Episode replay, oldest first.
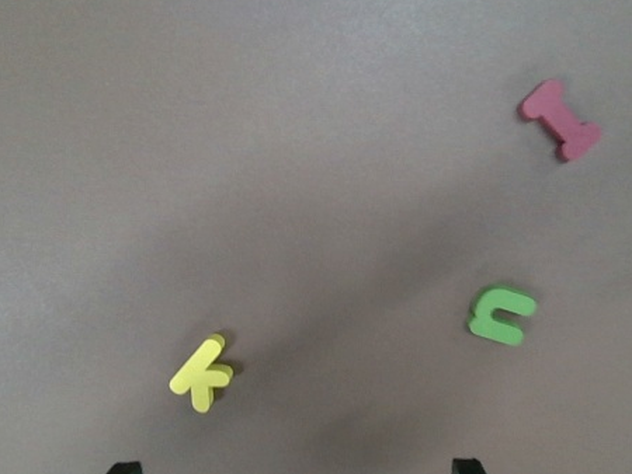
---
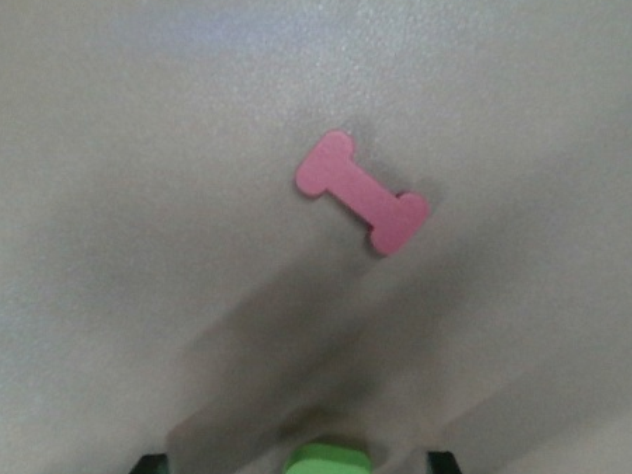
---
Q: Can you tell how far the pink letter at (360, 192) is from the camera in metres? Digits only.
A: 0.130
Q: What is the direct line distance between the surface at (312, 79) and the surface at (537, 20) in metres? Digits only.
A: 0.055
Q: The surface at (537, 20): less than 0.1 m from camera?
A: no
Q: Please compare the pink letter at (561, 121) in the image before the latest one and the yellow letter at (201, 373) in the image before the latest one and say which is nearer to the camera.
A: pink letter
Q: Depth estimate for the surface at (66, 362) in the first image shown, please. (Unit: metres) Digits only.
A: 0.258
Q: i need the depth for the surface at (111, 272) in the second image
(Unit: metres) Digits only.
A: 0.142
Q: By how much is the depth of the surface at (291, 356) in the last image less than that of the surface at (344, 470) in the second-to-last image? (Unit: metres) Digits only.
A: 0.114
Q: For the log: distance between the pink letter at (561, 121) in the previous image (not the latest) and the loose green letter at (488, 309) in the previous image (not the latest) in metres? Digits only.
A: 0.082
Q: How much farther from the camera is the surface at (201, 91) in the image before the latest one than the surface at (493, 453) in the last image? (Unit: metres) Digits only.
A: 0.078
